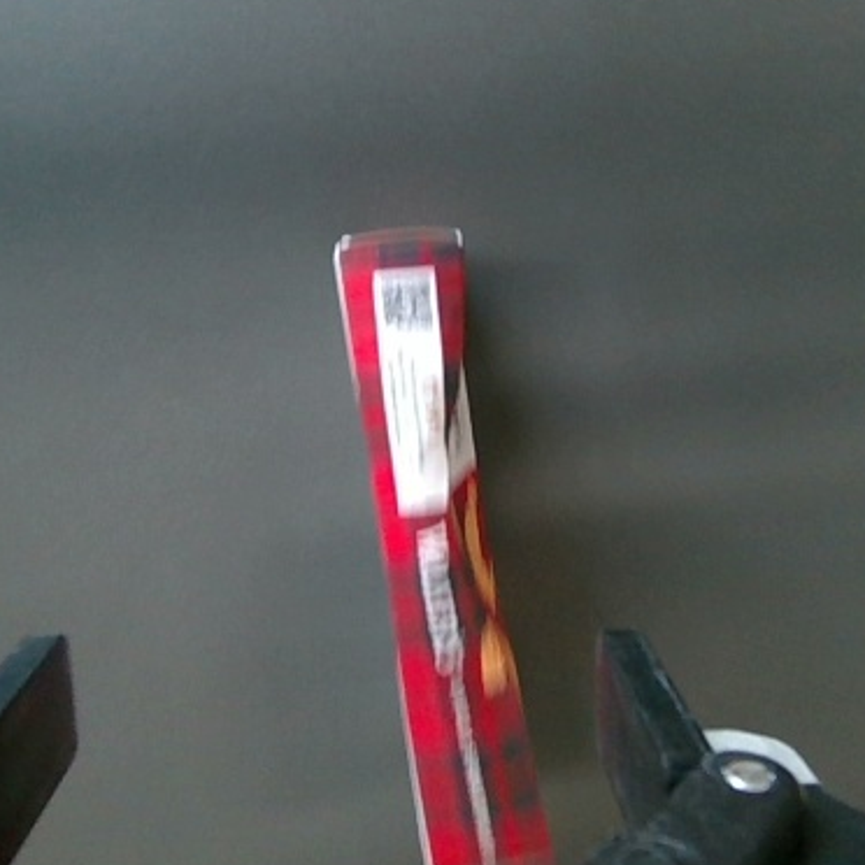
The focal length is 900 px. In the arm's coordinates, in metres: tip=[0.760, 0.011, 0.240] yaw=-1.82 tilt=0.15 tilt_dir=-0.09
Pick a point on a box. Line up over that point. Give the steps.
Box: at (435, 549)
Going straight down, the gripper lands at: (364, 508)
Offset right in the image: about 0.022 m
Offset up in the image: about -0.013 m
Image right, in the arm's axes = (cos(yaw), sin(yaw)) = (cos(-1.82), sin(-1.82)) = (-0.247, -0.969)
Image up, in the arm's axes = (-sin(yaw), cos(yaw)) = (0.969, -0.247)
Move = offset right * image right + offset up * image up = 0.022 * (-0.247, -0.969) + (-0.013) * (0.969, -0.247) = (-0.018, -0.018) m
Goal = tip + move = (0.760, 0.011) + (-0.018, -0.018) = (0.742, -0.007) m
Length of the move = sqrt((-0.018)^2 + (-0.018)^2) = 0.025 m
Lined up already (within 0.02 m)? 0.025 >= 0.02, so no
